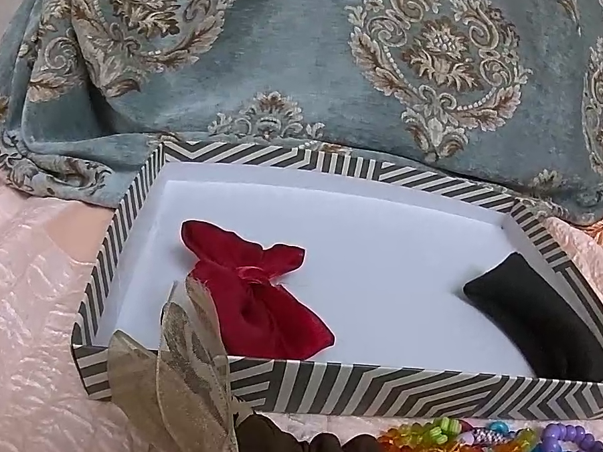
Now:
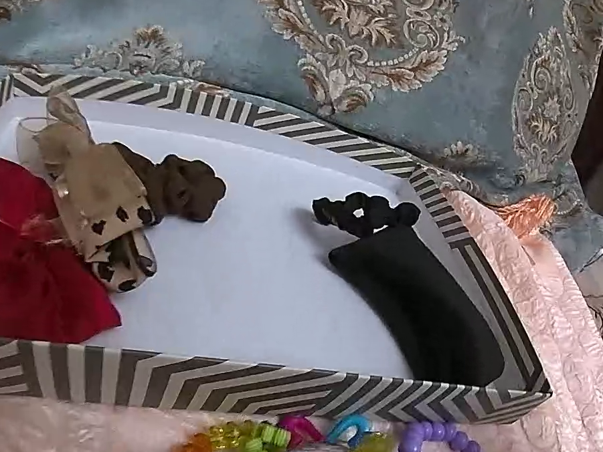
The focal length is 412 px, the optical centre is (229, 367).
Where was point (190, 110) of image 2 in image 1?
[325, 170]
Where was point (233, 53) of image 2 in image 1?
[347, 114]
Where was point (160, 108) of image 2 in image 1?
[300, 169]
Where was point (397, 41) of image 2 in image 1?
[478, 84]
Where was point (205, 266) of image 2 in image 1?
[373, 305]
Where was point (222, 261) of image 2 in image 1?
[384, 300]
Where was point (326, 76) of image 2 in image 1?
[426, 126]
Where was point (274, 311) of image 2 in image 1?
[431, 338]
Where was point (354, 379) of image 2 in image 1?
[506, 380]
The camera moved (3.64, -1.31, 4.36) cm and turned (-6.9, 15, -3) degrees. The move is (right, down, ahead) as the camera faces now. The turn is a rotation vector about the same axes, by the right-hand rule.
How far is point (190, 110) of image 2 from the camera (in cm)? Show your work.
Match in image 1: (325, 170)
Lens distortion: too large to triangulate
Depth by eye ≈ 25.2 cm
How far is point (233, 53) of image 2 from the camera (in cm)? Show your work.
Match in image 1: (347, 114)
Lens distortion: too large to triangulate
Depth by eye ≈ 27.2 cm
